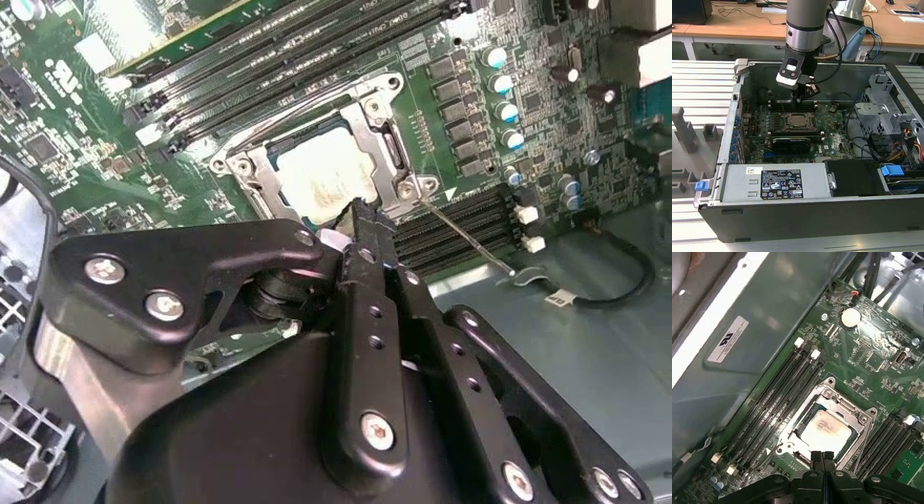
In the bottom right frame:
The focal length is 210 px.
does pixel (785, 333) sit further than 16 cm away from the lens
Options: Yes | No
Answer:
Yes
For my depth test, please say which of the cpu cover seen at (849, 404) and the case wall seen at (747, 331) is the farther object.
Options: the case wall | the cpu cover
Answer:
the cpu cover
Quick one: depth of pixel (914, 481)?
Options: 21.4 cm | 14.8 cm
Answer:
21.4 cm
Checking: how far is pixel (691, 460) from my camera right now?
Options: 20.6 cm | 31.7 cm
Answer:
20.6 cm
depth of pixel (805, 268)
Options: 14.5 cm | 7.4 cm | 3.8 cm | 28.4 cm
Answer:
14.5 cm
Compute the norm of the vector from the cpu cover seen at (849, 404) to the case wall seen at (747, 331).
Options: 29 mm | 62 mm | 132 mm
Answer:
132 mm
